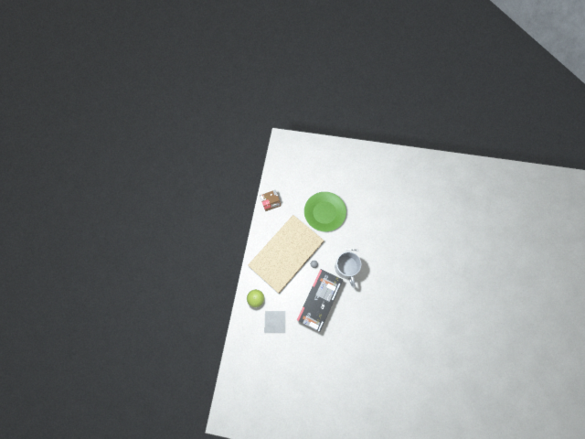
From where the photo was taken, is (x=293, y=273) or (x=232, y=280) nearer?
(x=293, y=273)

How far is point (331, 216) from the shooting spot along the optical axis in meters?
1.189

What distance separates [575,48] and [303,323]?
249.3 cm

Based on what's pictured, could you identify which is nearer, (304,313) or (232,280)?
(304,313)

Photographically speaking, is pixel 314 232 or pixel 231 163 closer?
pixel 314 232

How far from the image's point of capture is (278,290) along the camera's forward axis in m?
1.101

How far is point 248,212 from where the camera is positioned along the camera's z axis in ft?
6.654

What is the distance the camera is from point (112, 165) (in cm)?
216.1

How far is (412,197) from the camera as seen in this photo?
1.199m

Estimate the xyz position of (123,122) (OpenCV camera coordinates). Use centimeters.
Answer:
(-114.5, -66.1, 224.9)

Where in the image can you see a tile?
[274,322]

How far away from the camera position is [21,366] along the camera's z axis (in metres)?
1.838

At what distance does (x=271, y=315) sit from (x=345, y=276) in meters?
0.278

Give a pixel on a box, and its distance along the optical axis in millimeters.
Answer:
[270,200], 1148 millimeters

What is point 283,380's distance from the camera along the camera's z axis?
3.442ft

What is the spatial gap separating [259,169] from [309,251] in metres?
1.096

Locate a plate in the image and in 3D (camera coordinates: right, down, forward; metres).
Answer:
[324, 211], at (0.117, -0.028, 1.195)

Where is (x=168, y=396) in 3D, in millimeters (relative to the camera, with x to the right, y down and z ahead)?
(-659, 941, 1762)

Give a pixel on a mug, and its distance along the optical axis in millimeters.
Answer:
[347,266], 1136 millimeters

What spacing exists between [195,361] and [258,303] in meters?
0.982

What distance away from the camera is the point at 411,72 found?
2255 mm
